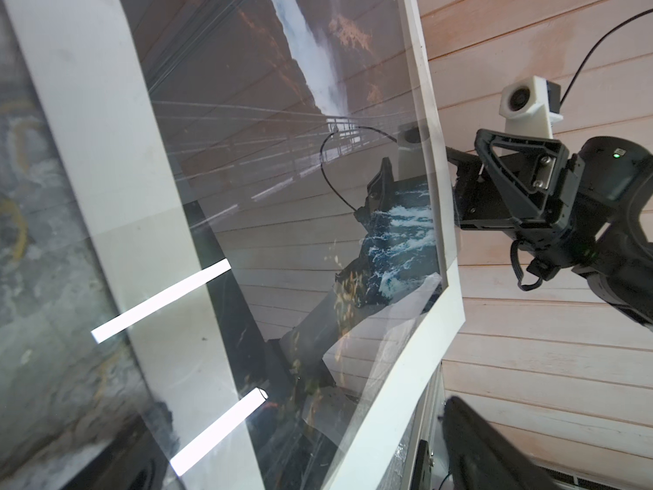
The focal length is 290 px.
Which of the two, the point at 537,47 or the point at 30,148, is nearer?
the point at 30,148

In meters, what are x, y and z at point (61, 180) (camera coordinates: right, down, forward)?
(-0.068, -0.015, 0.070)

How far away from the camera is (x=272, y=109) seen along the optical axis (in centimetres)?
13.9

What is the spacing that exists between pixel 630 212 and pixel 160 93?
0.399 m

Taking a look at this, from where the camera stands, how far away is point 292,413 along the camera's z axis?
0.142 metres

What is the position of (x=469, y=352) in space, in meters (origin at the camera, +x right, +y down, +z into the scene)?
(0.287, 0.204, 0.615)

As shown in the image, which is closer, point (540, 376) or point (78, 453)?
point (78, 453)

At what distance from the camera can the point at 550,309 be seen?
0.524 meters

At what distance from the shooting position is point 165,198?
0.091m

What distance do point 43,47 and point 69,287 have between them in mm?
56

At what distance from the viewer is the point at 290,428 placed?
13.9 centimetres

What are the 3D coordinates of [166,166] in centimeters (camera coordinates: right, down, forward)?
(-5.1, -2.3, 9.0)

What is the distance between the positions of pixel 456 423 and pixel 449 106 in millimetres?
483

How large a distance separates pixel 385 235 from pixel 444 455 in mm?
582

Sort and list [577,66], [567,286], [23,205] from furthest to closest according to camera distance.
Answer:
[567,286], [577,66], [23,205]

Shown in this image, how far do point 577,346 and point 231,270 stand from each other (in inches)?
25.10

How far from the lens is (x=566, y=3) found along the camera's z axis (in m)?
0.386

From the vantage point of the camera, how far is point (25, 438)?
0.206 ft

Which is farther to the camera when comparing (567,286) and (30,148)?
(567,286)

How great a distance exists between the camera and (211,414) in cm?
10.7

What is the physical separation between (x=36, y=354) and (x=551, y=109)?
0.402m

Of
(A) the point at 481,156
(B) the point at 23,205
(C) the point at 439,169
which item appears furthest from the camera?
(C) the point at 439,169

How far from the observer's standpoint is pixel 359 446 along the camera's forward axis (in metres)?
0.169
